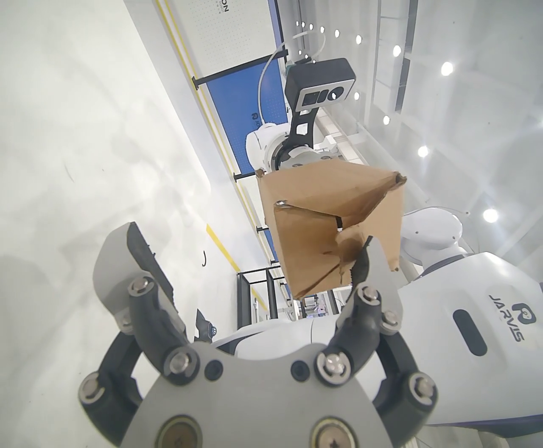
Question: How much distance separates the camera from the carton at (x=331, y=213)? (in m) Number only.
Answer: 0.13

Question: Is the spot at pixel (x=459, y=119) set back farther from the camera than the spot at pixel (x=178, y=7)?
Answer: Yes.

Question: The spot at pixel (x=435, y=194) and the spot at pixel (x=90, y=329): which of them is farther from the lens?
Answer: spot at pixel (x=435, y=194)

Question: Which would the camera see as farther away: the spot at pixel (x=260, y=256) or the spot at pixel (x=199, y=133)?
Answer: spot at pixel (x=260, y=256)

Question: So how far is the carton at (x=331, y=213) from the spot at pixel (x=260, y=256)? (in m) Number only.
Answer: 4.20

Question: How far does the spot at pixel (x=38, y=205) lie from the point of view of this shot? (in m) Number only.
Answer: 0.16

